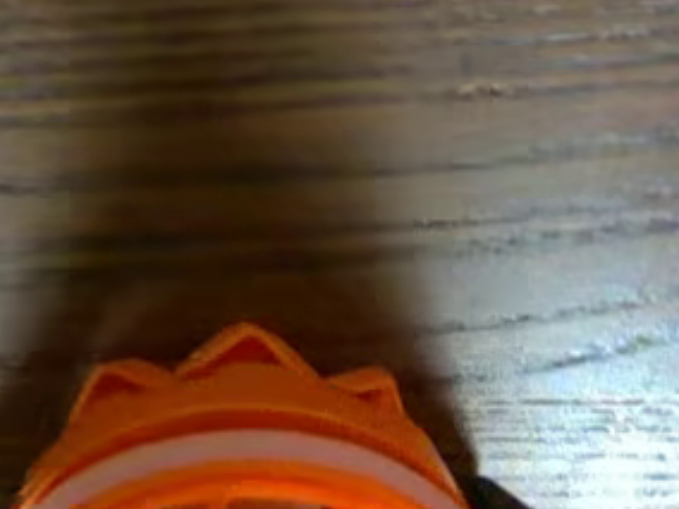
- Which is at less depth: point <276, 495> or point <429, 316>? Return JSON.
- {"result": "point <276, 495>"}
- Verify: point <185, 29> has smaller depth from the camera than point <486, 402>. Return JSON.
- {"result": true}
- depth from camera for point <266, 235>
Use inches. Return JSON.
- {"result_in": 3.3}
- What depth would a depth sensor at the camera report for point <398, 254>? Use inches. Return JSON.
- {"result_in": 3.4}
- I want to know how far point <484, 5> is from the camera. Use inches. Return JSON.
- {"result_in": 3.0}
